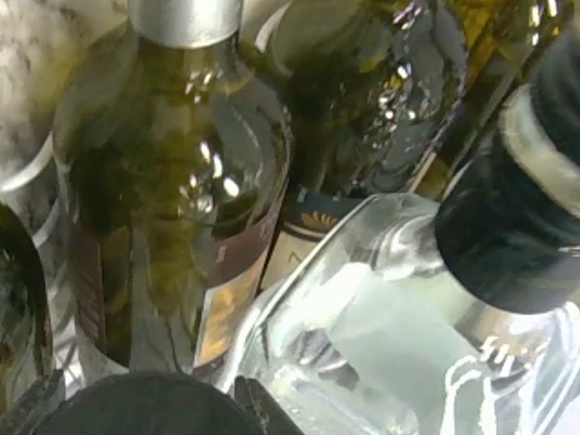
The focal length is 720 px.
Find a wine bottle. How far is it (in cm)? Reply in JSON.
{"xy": [170, 124], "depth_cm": 19.1}
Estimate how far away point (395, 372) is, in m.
0.15
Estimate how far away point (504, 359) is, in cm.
14.5
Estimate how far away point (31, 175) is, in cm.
26.3
